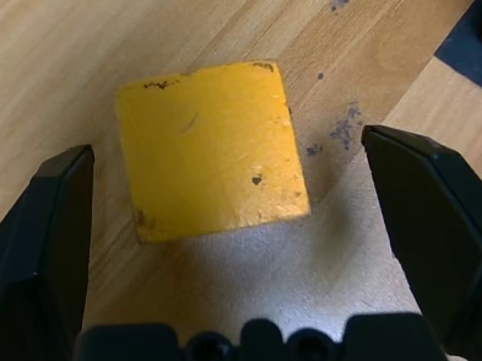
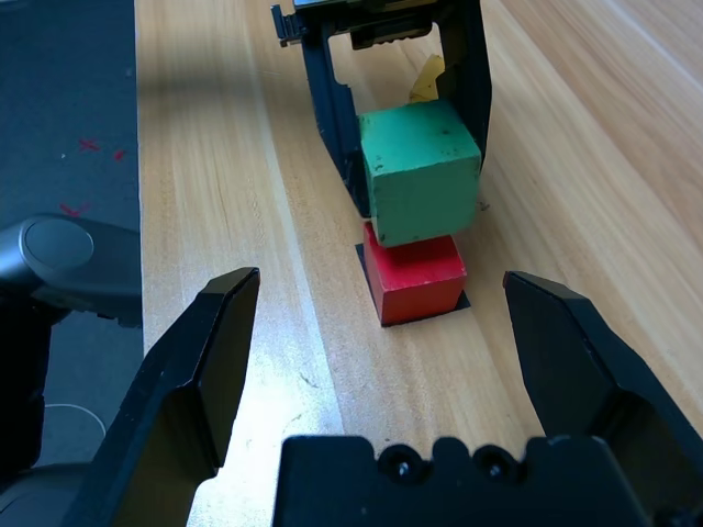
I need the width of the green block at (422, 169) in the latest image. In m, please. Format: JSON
{"answer_m": 0.042}
